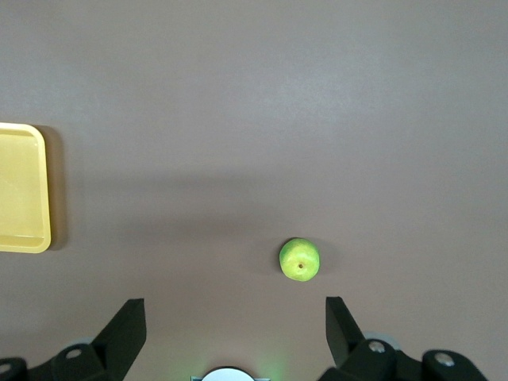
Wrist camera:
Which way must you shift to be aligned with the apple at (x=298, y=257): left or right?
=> Right
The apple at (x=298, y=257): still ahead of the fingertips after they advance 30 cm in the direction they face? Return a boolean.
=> True
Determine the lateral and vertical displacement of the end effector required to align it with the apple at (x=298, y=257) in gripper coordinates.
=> Right by 9.8 cm, down by 11.7 cm
